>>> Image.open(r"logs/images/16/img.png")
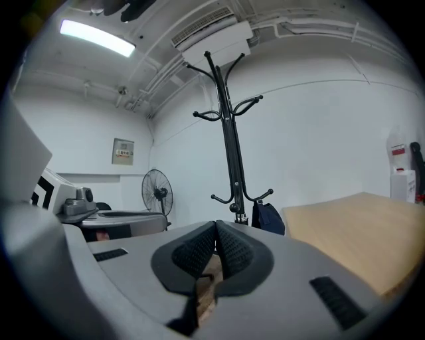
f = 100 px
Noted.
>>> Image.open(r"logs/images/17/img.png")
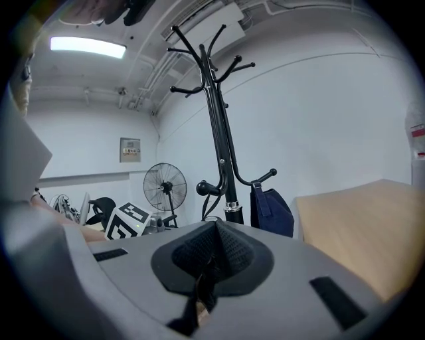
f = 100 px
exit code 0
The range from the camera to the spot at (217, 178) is one hundred forty-three centimetres.
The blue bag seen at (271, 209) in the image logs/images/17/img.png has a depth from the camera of twenty-three centimetres.
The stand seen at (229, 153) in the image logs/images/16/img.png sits thirty-eight centimetres from the camera.
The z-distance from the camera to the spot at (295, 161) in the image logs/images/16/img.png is ninety-eight centimetres.
